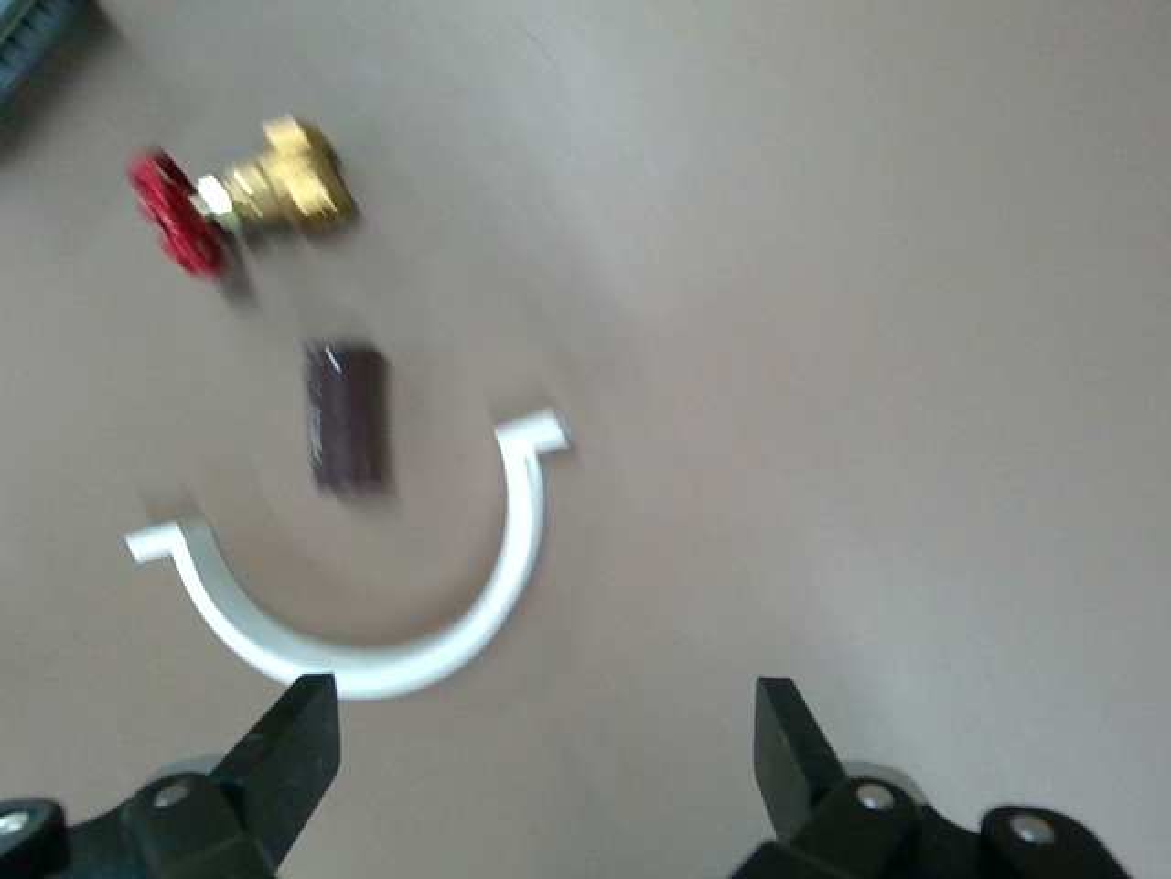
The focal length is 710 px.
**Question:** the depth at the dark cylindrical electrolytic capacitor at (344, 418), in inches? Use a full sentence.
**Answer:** Along the camera's viewing axis, the dark cylindrical electrolytic capacitor at (344, 418) is 11.5 in out.

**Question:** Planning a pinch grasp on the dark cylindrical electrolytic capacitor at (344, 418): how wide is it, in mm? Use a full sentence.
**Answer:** The span of the dark cylindrical electrolytic capacitor at (344, 418) from edge to edge is 34 mm.

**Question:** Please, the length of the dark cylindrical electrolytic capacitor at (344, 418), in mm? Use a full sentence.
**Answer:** The estimated length of the dark cylindrical electrolytic capacitor at (344, 418) is 64 mm.

